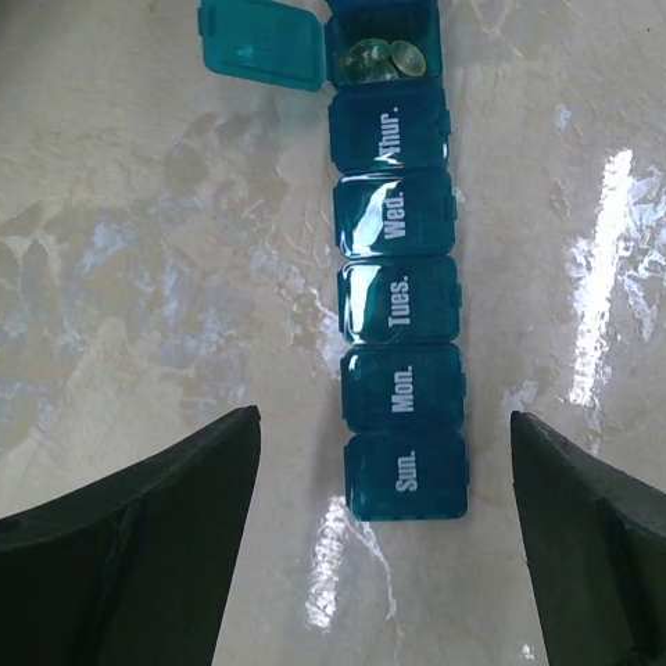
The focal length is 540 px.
Forward gap along the tool axis between gripper tips and the teal organiser seen at 375,49? Answer in a sentence.

The teal organiser seen at 375,49 is 125 mm ahead.

Q: lateral offset of the teal organiser seen at 375,49 from the end effector's fingertips. Tell me briefly.

From here, 5 mm left.

